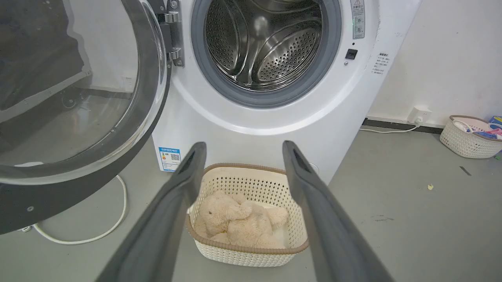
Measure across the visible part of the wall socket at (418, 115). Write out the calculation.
Physical size: about 12.6 cm
Edges: (412, 123), (426, 106)
Apparent size = sqrt((426 - 412)^2 + (123 - 106)^2) = 22 px
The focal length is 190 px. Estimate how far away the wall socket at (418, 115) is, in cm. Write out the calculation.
Distance from the camera = focal length * physical size / apparent size = 190 * 12.6 / 22 = 108.8 cm
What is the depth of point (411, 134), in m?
1.126
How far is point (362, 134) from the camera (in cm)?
107.7
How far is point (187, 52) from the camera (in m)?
0.460
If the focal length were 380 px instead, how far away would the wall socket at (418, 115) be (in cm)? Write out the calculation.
Distance from the camera = focal length * physical size / apparent size = 380 * 12.6 / 22 = 217.6 cm
